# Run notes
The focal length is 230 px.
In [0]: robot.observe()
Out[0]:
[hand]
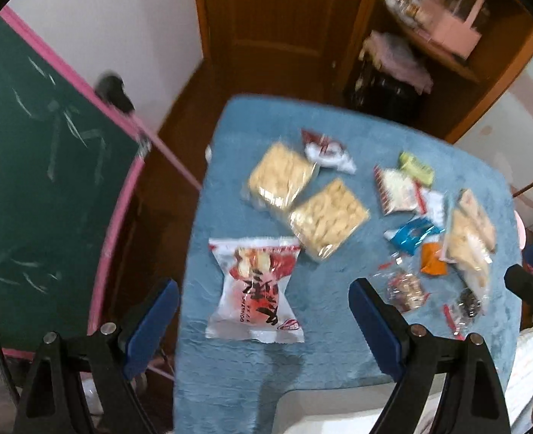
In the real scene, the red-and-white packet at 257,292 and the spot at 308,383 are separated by 14 cm, point to point.
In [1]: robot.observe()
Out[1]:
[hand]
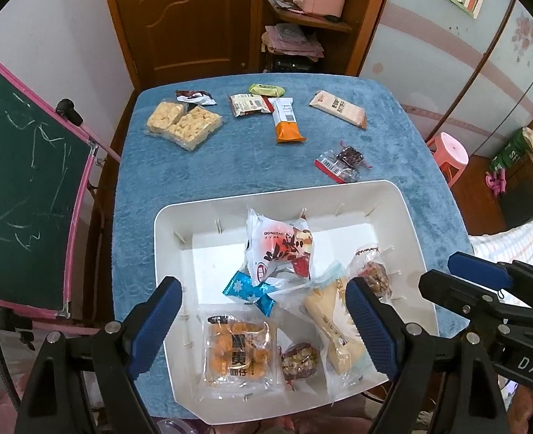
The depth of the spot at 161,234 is 25 cm.
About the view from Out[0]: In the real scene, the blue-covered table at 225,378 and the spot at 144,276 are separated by 81 cm, point to point.
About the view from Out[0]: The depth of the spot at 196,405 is 20 cm.
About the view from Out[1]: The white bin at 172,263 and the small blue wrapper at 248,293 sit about 10 cm from each other.
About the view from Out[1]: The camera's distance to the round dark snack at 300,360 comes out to 24 cm.
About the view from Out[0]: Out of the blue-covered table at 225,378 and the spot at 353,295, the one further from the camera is the blue-covered table at 225,378.
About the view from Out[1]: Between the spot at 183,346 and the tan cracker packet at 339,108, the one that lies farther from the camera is the tan cracker packet at 339,108.
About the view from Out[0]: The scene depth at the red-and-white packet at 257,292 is 20 cm.
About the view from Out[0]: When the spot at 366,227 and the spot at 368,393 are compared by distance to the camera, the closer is the spot at 368,393.
